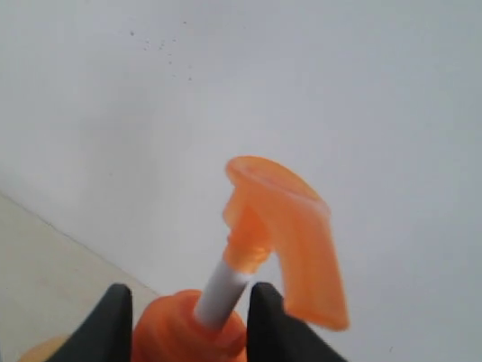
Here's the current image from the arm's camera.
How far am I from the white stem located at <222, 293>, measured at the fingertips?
Around 1.1 cm.

